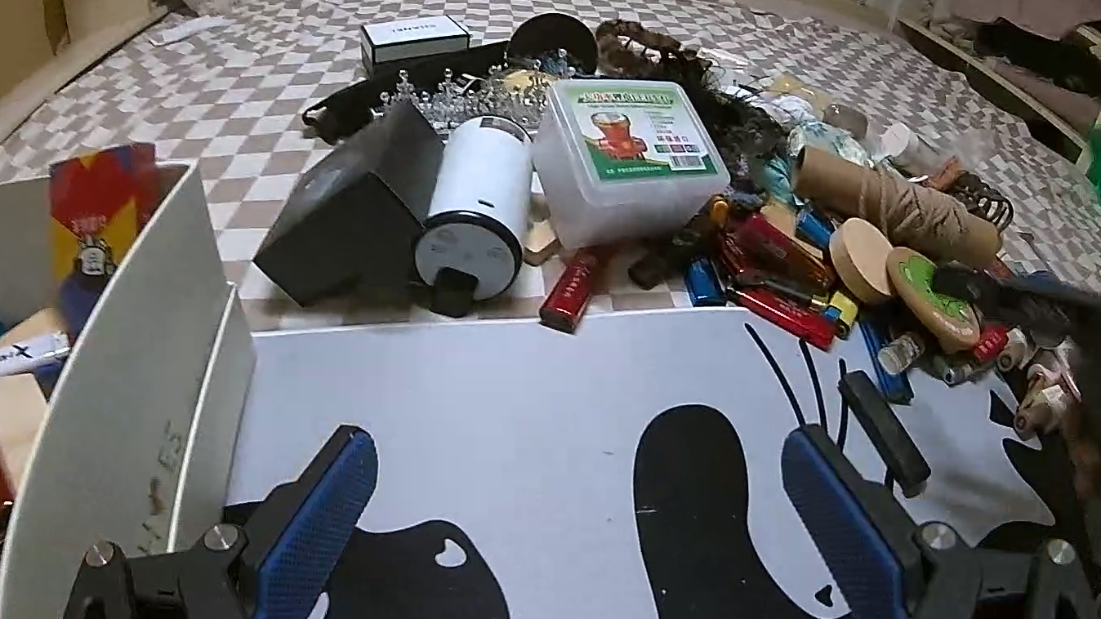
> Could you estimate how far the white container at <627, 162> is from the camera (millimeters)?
274
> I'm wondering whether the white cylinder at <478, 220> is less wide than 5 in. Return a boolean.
True
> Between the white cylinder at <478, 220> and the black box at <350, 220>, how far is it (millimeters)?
66
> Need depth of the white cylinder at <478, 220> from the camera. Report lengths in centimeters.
25
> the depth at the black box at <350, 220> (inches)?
9
